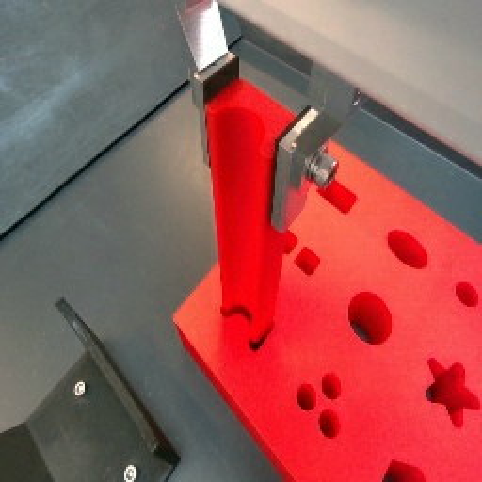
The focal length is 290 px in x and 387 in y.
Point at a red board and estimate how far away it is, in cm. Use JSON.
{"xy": [369, 369], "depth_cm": 22.0}
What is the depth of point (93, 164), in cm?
39.1
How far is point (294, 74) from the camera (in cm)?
46.2
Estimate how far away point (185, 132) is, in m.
0.411
